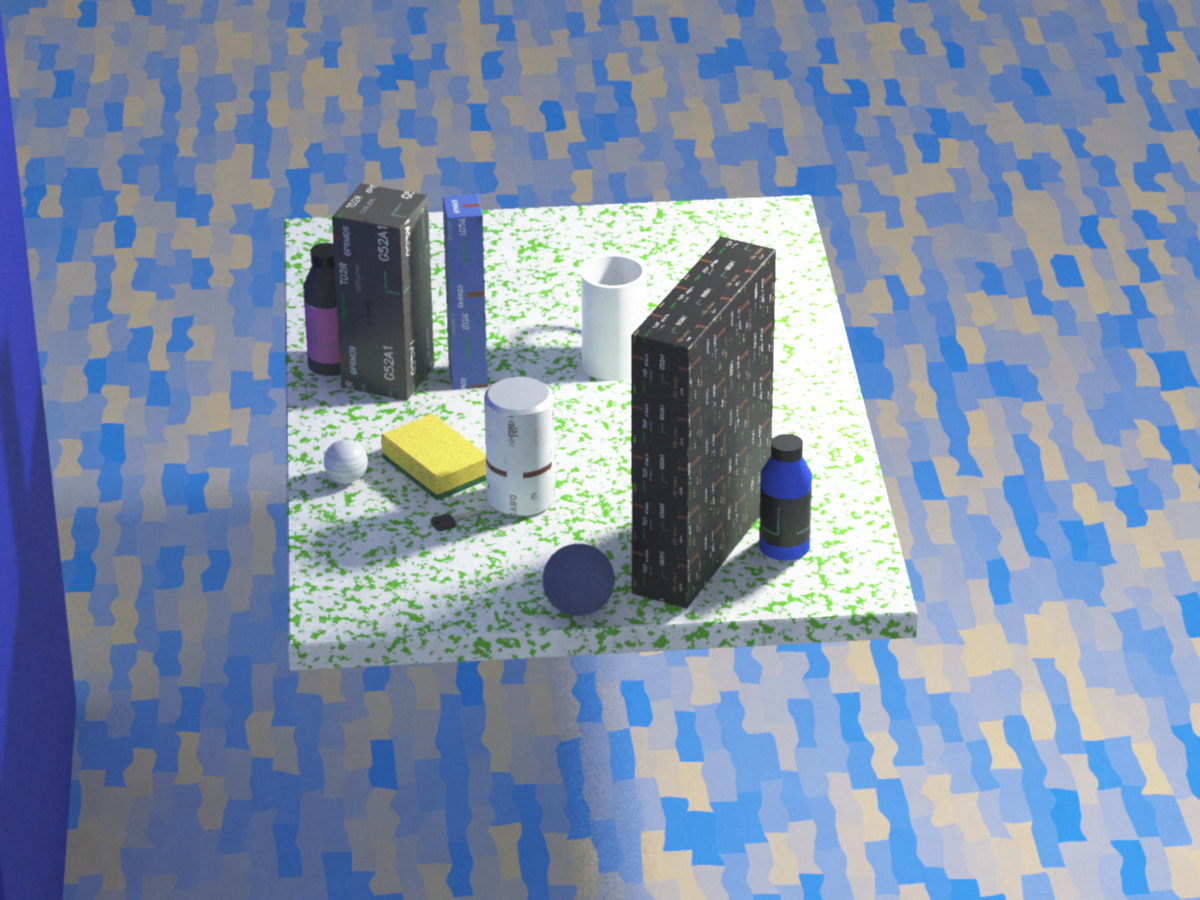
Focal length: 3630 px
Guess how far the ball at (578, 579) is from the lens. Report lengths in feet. 10.8 feet
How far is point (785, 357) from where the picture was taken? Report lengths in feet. 12.2 feet
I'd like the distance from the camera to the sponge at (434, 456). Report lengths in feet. 11.5 feet
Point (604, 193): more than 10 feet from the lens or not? yes
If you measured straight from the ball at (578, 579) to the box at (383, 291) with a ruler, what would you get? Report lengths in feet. 1.5 feet
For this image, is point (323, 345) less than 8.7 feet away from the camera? no
